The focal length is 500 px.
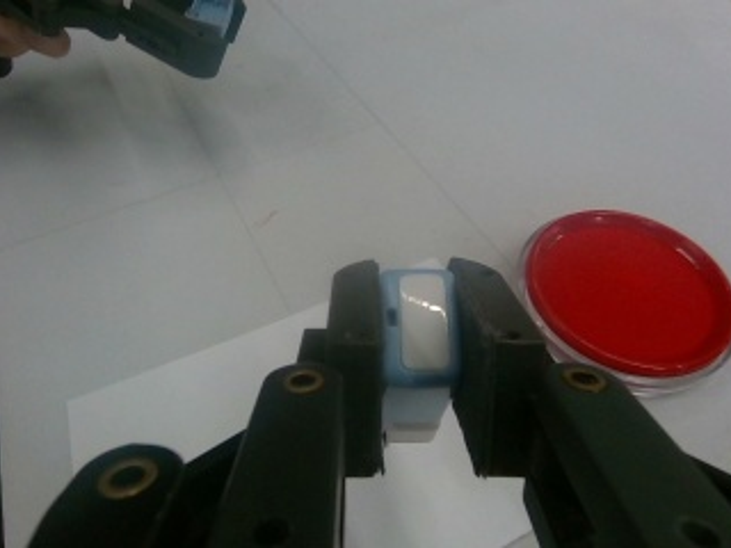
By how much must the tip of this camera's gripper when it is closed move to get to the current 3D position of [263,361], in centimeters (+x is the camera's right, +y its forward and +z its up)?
(-4.7, 7.3, -2.6)

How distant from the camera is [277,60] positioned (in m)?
0.31

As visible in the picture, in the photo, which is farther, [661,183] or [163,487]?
[661,183]

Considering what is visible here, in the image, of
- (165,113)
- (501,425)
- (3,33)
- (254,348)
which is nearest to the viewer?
(501,425)

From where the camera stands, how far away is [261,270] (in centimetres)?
21.2

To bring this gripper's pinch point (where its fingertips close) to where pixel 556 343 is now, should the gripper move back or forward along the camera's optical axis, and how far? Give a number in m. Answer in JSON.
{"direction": "forward", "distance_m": 0.063}

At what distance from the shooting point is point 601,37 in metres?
0.33

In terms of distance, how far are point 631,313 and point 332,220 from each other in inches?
5.07

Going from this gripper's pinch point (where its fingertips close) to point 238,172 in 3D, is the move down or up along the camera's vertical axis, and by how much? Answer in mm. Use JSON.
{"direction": "up", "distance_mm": 58}

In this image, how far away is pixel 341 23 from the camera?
1.124 ft

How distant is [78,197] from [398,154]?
15.9 cm

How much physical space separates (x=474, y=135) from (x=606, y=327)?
5.21 inches

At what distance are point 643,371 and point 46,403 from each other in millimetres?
207

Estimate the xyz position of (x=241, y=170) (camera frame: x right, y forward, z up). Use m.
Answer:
(-0.063, 0.251, 0.053)

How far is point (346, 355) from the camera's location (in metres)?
0.08

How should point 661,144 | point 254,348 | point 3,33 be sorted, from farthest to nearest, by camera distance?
point 661,144 → point 3,33 → point 254,348

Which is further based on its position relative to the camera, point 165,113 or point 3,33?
point 165,113

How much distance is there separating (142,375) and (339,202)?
4.45 inches

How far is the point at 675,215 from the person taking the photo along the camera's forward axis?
22.7 centimetres

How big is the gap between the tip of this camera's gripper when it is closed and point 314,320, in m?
0.09

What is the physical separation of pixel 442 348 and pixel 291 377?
1.17 inches

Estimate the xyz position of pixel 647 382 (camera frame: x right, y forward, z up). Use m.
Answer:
(0.095, 0.166, -0.037)

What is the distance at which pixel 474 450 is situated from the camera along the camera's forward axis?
81mm

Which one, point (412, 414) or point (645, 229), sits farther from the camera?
point (645, 229)

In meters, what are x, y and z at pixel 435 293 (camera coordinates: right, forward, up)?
(0.013, 0.093, -0.004)

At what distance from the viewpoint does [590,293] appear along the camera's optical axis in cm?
18.6

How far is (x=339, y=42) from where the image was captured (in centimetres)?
32.7
